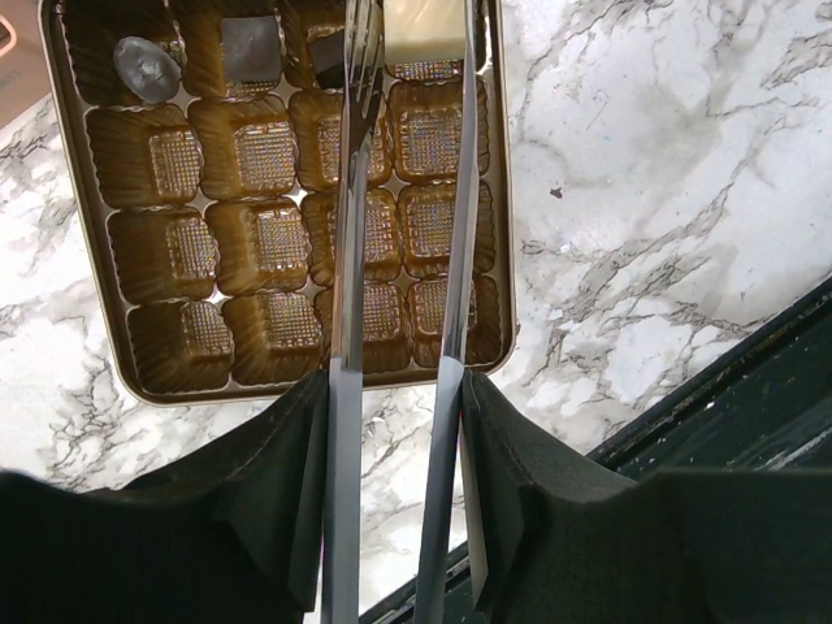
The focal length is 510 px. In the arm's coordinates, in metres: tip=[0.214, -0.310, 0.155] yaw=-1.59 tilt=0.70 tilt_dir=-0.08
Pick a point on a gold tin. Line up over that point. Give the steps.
Gold tin: at (503, 260)
Going straight down, the gripper lands at: (396, 309)
Gap right in the image ≈ 0.048 m
Gap up in the image ≈ 0.030 m
Image right, in the arm's axes = (cos(yaw), sin(yaw)) = (cos(-1.59), sin(-1.59)) = (-0.019, -1.000)
Image up, in the arm's axes = (-sin(yaw), cos(yaw)) = (1.000, -0.019)
Move = gap right × image right + gap up × image up = 0.048 × (-0.019, -1.000) + 0.030 × (1.000, -0.019) = (0.029, -0.049) m
New position = tip + move = (0.214, -0.310) + (0.029, -0.049) = (0.243, -0.359) m
Distance to move = √(0.029² + (-0.049)²) = 0.057 m
Lined up already (within 0.02 m)? 0.057 ≥ 0.02, so no
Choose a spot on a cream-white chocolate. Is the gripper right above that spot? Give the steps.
Cream-white chocolate: at (423, 26)
Going straight down, the gripper lands at: (396, 309)
Gap right in the image ≈ 0.009 m
Gap up in the image ≈ 0.103 m
Image right, in the arm's axes = (cos(yaw), sin(yaw)) = (cos(-1.59), sin(-1.59)) = (-0.019, -1.000)
Image up, in the arm's axes = (-sin(yaw), cos(yaw)) = (1.000, -0.019)
Move = gap right × image right + gap up × image up = 0.009 × (-0.019, -1.000) + 0.103 × (1.000, -0.019) = (0.103, -0.011) m
New position = tip + move = (0.214, -0.310) + (0.103, -0.011) = (0.317, -0.321) m
Distance to move = √(0.103² + (-0.011)²) = 0.104 m
Lined up (within 0.02 m)? 0.104 ≥ 0.02, so no
